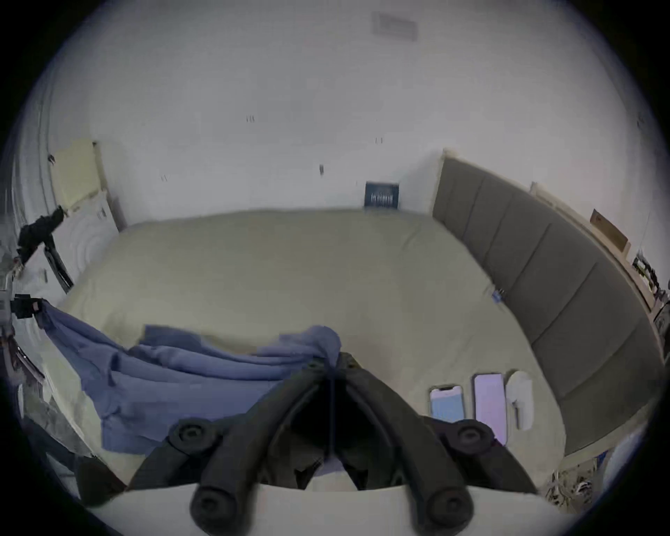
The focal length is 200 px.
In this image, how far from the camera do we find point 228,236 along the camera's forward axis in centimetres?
87.7

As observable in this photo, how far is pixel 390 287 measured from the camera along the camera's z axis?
0.602 m

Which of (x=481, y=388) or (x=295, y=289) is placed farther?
(x=295, y=289)

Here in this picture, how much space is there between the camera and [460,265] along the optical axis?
67.9 centimetres

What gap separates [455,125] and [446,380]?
111.5cm

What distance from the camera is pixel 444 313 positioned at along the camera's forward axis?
0.497 meters

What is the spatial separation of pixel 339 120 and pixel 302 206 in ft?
1.527

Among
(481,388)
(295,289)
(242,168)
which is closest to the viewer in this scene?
(481,388)

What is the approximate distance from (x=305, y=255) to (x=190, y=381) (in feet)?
1.875

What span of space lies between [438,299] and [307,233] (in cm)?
62.6

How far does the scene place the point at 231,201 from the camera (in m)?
0.951

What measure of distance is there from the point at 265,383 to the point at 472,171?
93.4 cm

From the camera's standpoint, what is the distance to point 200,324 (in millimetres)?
440

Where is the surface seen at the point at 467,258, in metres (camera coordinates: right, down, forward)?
(0.523, -0.040, 0.670)

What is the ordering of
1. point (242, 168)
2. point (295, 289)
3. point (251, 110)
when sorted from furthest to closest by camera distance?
point (242, 168) → point (251, 110) → point (295, 289)

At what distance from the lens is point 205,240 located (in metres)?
0.847

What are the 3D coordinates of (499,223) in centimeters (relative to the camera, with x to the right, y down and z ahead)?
(50.4, -13.7, 46.2)

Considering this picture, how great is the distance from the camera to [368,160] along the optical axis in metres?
0.858

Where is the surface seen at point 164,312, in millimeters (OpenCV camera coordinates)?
(-518, 135, 448)

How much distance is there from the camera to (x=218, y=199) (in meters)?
0.939

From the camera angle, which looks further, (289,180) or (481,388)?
(289,180)

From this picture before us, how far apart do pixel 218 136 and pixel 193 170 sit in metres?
0.244

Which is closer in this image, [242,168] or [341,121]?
[341,121]
